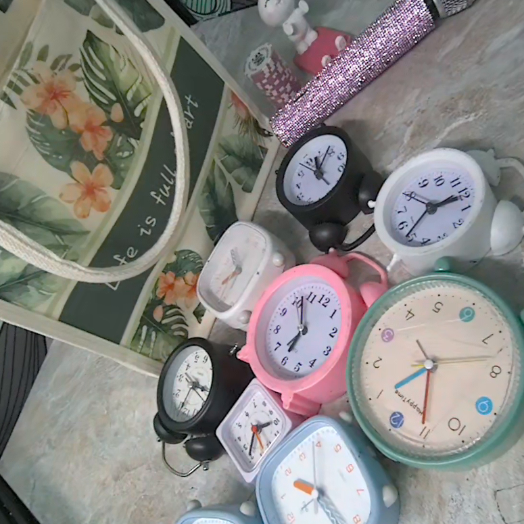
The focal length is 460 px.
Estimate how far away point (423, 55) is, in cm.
45.5
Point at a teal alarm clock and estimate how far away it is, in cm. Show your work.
Pixel: (443, 380)
Edges: (394, 459), (492, 290)
Size in the image = sqrt((492 - 394)**2 + (459 - 290)**2) = 195 px
True size ~ 12.3 cm
Distance from the camera = focal length * true size / size in the image = 460 * 12.3 / 195 = 29.0 cm
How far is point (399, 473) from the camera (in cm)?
33.3
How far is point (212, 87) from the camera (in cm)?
46.6
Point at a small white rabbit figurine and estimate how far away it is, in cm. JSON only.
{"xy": [281, 11], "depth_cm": 49.8}
